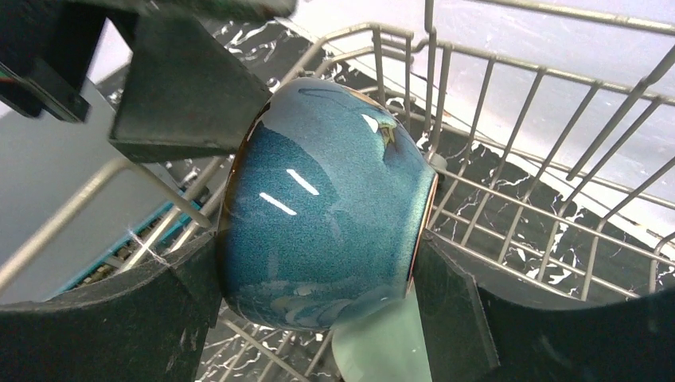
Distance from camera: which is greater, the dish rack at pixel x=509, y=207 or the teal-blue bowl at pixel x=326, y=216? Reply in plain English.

The dish rack sits farther back.

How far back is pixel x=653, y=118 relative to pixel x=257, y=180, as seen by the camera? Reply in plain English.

13.2 centimetres.

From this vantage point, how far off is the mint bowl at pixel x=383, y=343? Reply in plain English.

Close to 17.1 centimetres.

